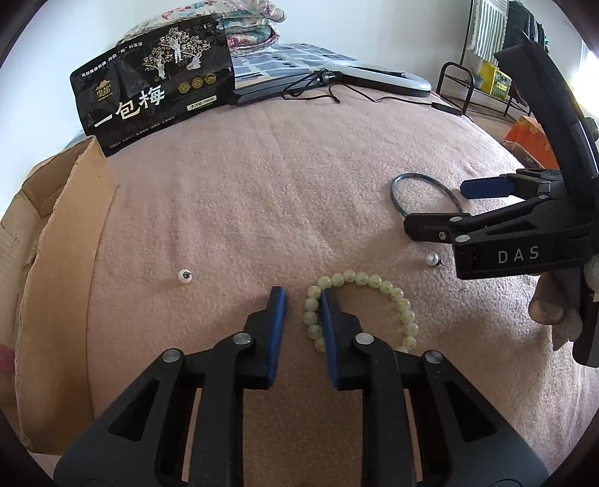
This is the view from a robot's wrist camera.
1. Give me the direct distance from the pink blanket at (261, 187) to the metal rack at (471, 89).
182.0 centimeters.
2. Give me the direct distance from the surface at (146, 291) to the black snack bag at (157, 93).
27.3 centimeters.
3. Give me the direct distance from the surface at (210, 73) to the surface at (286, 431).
38.3 centimeters.
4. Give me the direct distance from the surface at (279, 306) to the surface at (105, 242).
16.0 centimeters.
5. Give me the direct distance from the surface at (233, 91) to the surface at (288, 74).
27.4 centimeters.
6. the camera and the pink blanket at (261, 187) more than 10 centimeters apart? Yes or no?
Yes.
